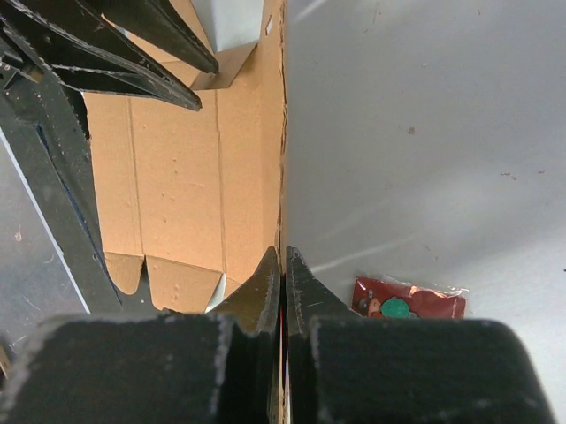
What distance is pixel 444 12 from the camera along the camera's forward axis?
196 millimetres

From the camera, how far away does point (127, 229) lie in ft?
1.078

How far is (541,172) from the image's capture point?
192mm

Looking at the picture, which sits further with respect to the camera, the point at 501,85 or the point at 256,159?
the point at 256,159

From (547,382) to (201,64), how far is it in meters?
0.290

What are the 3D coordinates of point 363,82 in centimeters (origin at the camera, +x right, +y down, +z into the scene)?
(4.8, -8.0, 21.9)

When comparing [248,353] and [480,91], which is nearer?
[248,353]

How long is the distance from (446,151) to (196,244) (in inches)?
8.07

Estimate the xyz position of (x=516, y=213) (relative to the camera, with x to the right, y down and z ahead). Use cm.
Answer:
(13.2, 0.2, 20.0)

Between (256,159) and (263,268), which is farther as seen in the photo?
(256,159)

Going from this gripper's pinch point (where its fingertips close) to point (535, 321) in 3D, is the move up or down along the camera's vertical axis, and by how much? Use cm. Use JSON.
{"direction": "down", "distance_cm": 5.0}

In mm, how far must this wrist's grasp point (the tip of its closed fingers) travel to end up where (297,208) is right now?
105

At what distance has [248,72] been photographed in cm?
24.0

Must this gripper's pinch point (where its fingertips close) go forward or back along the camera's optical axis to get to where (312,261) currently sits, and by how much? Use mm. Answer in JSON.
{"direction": "forward", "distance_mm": 107}

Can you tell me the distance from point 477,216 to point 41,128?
398 mm

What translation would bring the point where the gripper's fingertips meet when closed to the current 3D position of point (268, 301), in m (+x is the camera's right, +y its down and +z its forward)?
(-0.003, 0.006, -0.061)

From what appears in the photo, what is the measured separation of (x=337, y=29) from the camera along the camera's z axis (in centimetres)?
21.9

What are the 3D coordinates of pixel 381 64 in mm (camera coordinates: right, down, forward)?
(58, -89, 214)

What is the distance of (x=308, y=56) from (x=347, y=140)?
0.060 meters

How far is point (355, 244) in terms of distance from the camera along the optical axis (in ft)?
0.784

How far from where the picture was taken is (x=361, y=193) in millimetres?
231

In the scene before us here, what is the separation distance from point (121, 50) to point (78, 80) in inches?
1.55

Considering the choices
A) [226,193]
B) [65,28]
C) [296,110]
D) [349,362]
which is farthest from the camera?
[226,193]

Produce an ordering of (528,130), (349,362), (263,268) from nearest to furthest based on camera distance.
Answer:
(349,362) < (263,268) < (528,130)

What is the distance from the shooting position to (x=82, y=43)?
0.166 meters

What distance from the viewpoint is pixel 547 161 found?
0.189 metres

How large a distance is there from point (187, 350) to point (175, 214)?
280 mm
